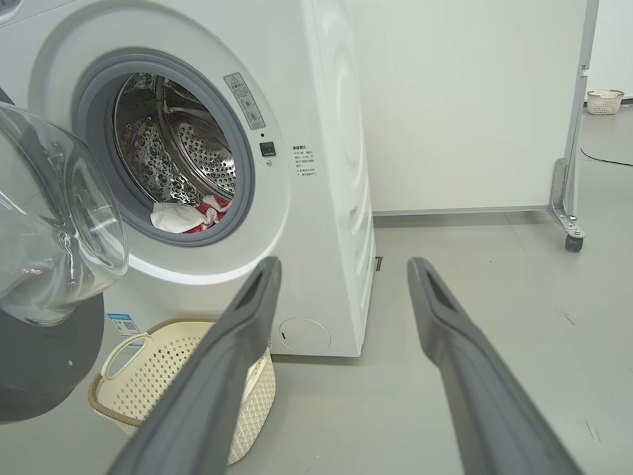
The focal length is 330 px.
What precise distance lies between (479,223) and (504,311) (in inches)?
17.85

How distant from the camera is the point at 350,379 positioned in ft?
2.050

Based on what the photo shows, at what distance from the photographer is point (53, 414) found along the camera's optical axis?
0.665 m

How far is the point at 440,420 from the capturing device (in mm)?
516

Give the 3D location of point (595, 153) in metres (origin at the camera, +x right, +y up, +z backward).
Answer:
(1.343, 0.410, -1.494)

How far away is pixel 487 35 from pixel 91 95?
0.862m

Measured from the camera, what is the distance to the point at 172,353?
668mm

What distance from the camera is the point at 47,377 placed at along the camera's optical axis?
1.094 feet

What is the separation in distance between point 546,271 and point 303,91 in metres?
0.783

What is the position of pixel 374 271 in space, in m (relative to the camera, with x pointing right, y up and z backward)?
(0.169, -0.099, -0.943)

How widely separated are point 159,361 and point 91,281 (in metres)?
0.315

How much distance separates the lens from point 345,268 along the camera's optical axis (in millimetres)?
542

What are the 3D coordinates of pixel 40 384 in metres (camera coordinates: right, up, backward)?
(-0.280, -0.149, -0.319)

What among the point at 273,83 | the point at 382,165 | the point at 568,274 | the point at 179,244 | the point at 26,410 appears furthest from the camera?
the point at 382,165

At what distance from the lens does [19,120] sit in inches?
15.10

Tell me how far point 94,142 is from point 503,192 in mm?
1037

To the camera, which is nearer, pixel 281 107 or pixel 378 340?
pixel 281 107

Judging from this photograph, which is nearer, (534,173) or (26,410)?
(26,410)

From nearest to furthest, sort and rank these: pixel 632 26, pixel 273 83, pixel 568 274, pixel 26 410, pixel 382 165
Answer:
pixel 26 410 → pixel 273 83 → pixel 568 274 → pixel 382 165 → pixel 632 26

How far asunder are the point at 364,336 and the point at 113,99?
25.87 inches

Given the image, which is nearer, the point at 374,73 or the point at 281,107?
the point at 281,107

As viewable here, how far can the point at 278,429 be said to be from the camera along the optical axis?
0.555m

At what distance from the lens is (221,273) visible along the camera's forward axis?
24.37 inches
